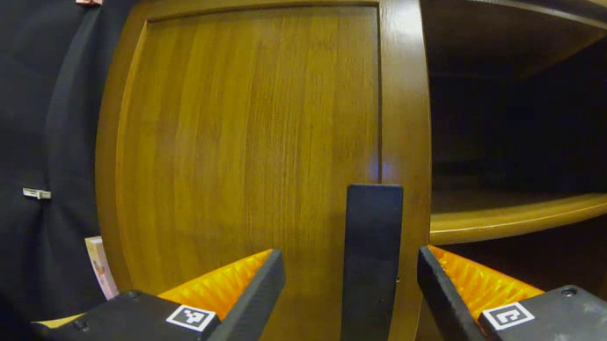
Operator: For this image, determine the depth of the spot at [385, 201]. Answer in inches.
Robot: 5.6 in
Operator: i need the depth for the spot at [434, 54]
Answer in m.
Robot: 0.344 m
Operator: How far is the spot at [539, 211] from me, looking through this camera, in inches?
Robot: 7.6 in
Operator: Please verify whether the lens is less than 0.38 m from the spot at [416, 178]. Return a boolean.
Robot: true
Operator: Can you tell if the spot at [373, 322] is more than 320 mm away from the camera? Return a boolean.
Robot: false
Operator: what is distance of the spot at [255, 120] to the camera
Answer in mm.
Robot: 195 mm
